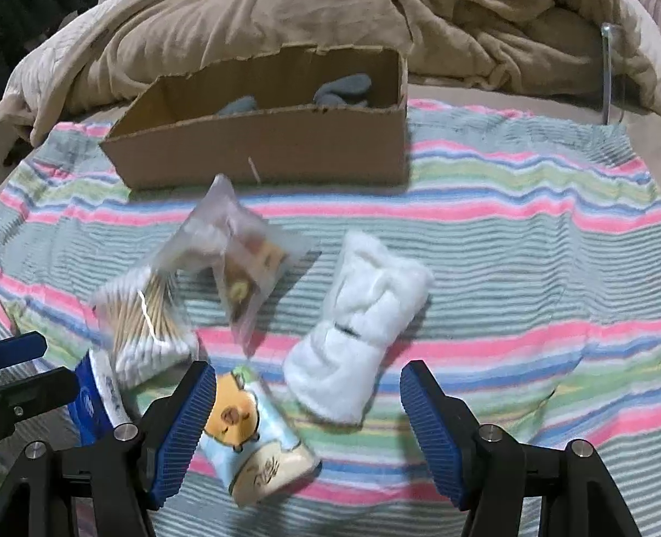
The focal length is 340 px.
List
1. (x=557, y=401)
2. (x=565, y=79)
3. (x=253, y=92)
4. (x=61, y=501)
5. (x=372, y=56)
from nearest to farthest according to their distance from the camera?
(x=61, y=501), (x=557, y=401), (x=372, y=56), (x=253, y=92), (x=565, y=79)

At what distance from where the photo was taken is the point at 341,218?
219 mm

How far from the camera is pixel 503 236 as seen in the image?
19.4 centimetres

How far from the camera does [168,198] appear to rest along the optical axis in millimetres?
269

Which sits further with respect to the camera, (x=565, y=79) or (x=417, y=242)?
(x=565, y=79)

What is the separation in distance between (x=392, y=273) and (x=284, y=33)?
431mm

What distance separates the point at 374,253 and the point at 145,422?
12.9 centimetres

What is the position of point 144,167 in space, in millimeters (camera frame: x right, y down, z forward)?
(-160, -89, 253)

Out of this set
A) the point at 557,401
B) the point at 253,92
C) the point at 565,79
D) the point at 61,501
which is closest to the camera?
the point at 61,501

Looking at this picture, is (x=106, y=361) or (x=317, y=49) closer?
(x=106, y=361)

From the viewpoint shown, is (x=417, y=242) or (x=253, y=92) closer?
(x=417, y=242)

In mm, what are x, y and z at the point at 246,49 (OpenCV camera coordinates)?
(-121, -336, 424)

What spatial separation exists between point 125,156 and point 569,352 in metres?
0.353

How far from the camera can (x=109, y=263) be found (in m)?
0.228

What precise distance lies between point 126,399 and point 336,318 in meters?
0.152

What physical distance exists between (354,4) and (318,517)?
54.6 cm

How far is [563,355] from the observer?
0.151 metres

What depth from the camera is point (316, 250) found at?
0.687 feet

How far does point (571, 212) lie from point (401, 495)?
213 mm

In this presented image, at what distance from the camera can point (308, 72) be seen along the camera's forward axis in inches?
11.02

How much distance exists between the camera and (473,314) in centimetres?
17.2

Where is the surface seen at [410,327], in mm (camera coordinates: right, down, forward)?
(43, 32, 177)

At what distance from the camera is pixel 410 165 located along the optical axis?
0.250 m
